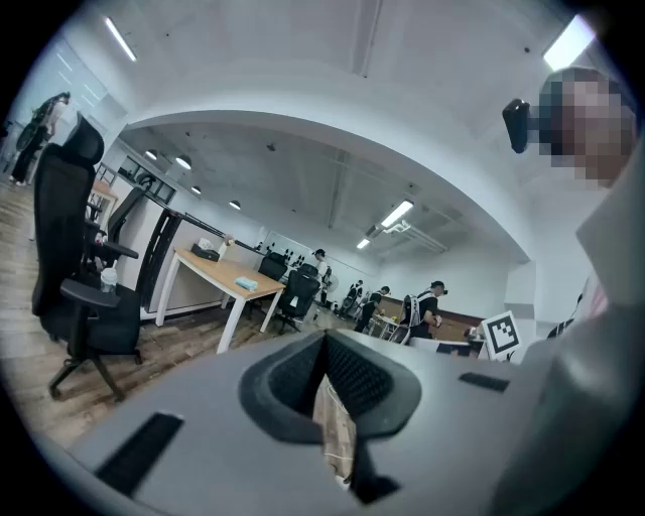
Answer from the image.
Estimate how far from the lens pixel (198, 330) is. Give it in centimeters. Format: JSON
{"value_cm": 122.6}
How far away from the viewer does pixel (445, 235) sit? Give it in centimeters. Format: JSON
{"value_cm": 290.7}
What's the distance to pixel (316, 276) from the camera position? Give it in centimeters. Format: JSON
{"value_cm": 243.0}
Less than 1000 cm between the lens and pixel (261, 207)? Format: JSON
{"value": true}
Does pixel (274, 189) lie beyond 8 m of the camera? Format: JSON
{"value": false}
